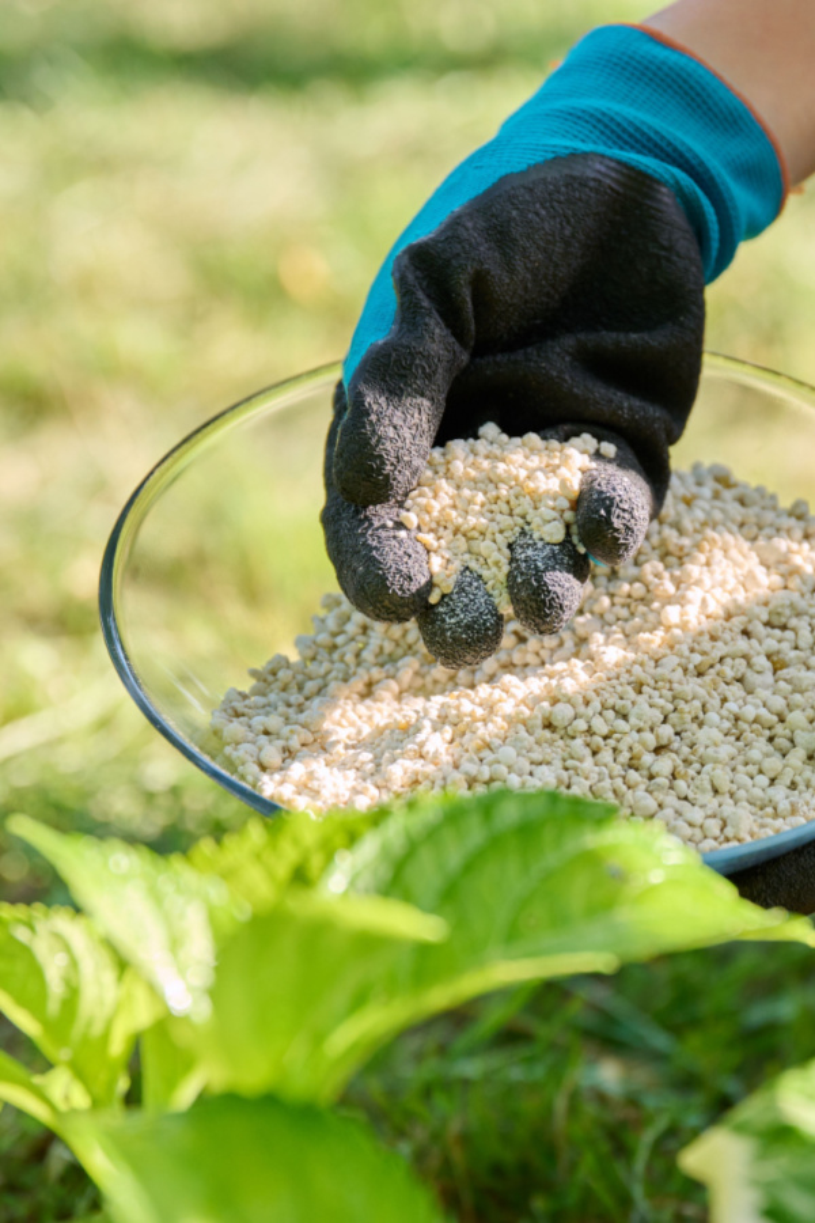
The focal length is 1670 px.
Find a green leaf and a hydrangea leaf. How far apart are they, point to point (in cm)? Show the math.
Green leaf: at (303, 989), depth ≈ 42.6 cm
Hydrangea leaf: at (144, 908), depth ≈ 44.8 cm
Gap in the image plane ≈ 4.7 cm
Depth gap = 44.8 − 42.6 = 2.2 cm
Straight-line distance = √(gap in the image plane² + depth gap²) = √(4.7² + 2.2²) = 5.2 cm
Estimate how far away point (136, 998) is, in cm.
47.1
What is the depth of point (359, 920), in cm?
41.3
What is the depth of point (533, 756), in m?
0.657
